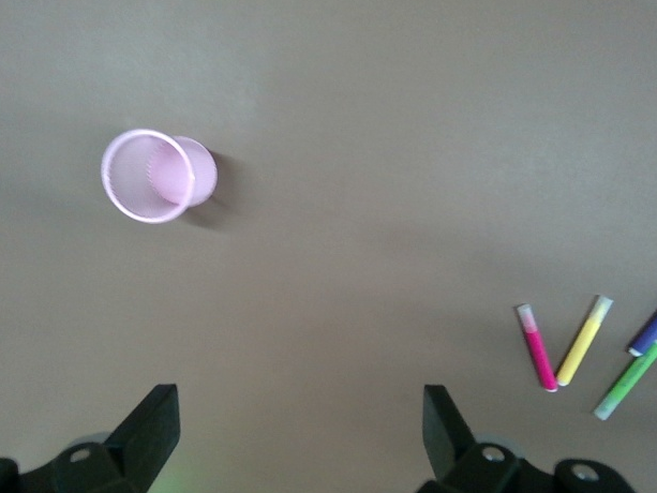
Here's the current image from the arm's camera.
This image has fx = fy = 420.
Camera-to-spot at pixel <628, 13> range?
About 46.0 cm.
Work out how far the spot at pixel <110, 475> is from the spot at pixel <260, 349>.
46.8 cm or so.
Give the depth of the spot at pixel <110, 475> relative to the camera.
About 9.3 cm.
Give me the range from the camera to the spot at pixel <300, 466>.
Roughly 59.3 cm.
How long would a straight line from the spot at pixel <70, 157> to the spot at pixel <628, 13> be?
It comes to 65.8 cm.
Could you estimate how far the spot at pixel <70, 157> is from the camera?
Around 49.7 cm.
